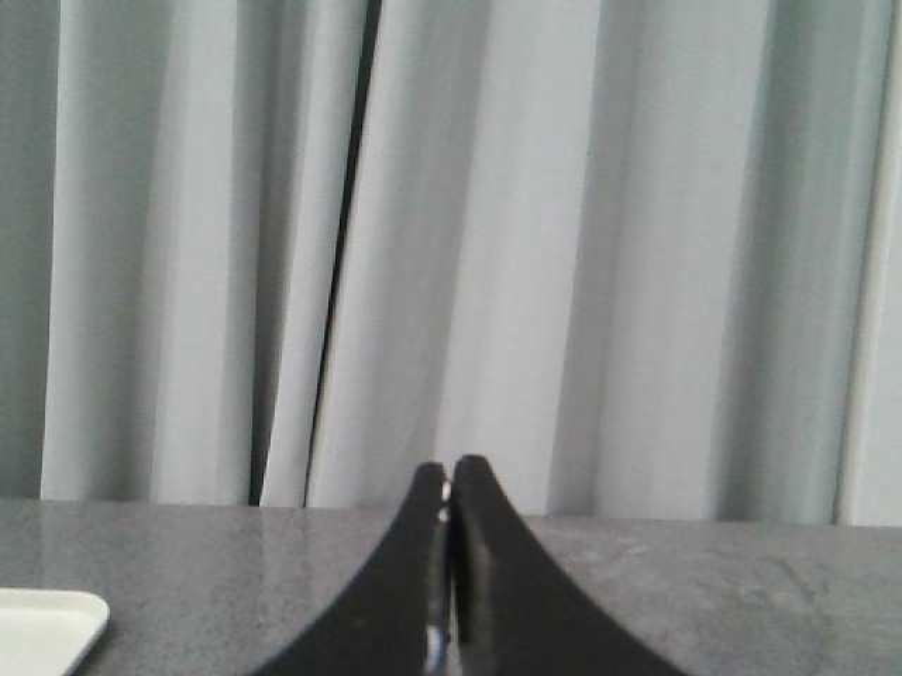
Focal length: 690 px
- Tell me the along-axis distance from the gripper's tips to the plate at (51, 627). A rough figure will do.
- around 9 inches
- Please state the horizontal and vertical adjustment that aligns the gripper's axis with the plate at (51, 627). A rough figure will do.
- left by 10 inches; down by 10 inches
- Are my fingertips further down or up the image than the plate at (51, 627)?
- up
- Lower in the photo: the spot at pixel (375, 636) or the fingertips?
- the spot at pixel (375, 636)
